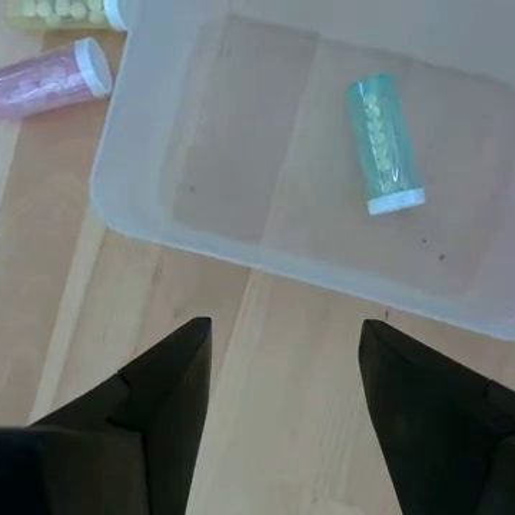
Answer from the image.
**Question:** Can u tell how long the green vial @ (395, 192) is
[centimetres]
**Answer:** 6.5 centimetres

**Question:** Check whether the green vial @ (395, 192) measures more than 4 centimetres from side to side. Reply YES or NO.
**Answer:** NO

